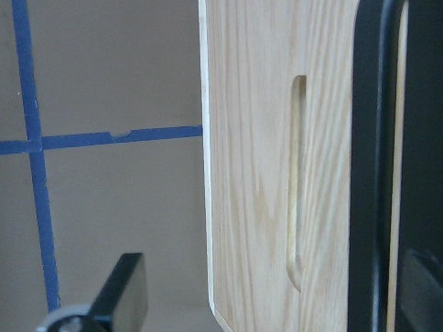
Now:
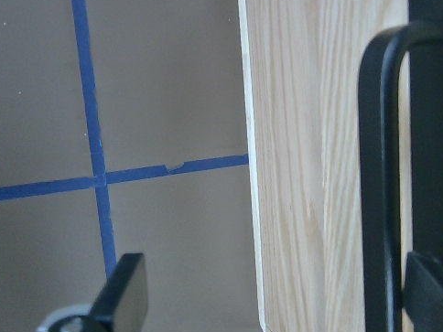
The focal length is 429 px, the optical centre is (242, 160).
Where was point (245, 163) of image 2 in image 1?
[198, 135]
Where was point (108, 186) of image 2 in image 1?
[44, 151]
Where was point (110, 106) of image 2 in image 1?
[48, 64]
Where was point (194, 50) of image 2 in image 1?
[145, 8]
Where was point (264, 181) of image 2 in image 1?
[216, 154]
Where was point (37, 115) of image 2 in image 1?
out of view
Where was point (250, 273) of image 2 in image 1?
[200, 251]
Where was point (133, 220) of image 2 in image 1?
[72, 190]
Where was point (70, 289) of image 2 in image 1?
[0, 262]
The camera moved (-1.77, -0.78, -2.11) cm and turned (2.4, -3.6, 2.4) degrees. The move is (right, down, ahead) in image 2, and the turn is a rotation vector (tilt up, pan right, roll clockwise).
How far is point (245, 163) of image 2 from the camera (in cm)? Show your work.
Match in image 1: (198, 135)
Lens distortion: small
Corrected for the turn = (198, 135) rotated by (-2.4, 3.6, -2.4) degrees = (225, 154)
Parallax in x = 225 - 245 = -20 px
Pixels from centre = 225 - 242 = -17 px
Depth = (focal length * move right - pixels from centre * move ahead) / parallax = (429 * (-1.77) - (-17) * (-2.11)) / (-20) = (-759.33 - 35.87) / (-20) = -795.2 / (-20) = 39.8 cm
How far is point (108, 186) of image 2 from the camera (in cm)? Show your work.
Match in image 1: (44, 151)
Lens distortion: small
Corrected for the turn = (44, 151) rotated by (-2.4, 3.6, -2.4) degrees = (76, 177)
Parallax in x = 76 - 108 = -32 px
Pixels from centre = 76 - 242 = -166 px
Depth = (focal length * move right - pixels from centre * move ahead) / parallax = (429 * (-1.77) - (-166) * (-2.11)) / (-32) = (-759.33 - 350.26) / (-32) = -1109.59 / (-32) = 34.7 cm
